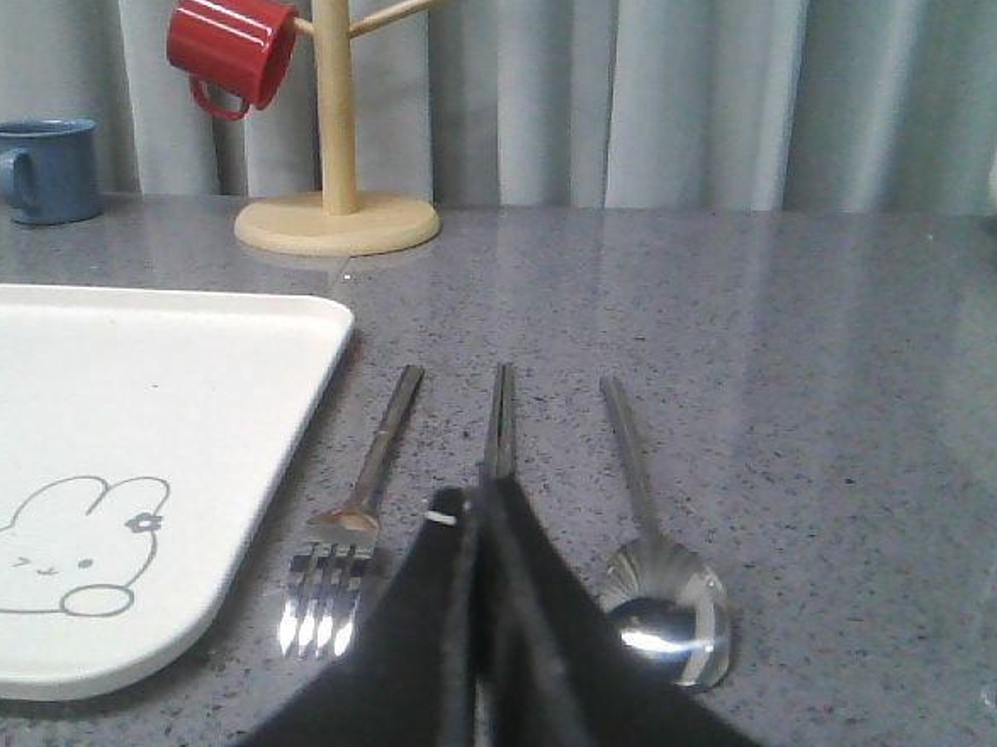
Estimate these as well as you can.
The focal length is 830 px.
If a robot asked for the leftmost of the spoon at pixel (x=656, y=586) and the fork at pixel (x=359, y=518) picked the spoon at pixel (x=656, y=586), did it make a mistake?
1) yes
2) no
=> 1
Suppose the left side of the image were blacked out. Would the spoon at pixel (x=656, y=586) be hidden?
1) yes
2) no
=> 2
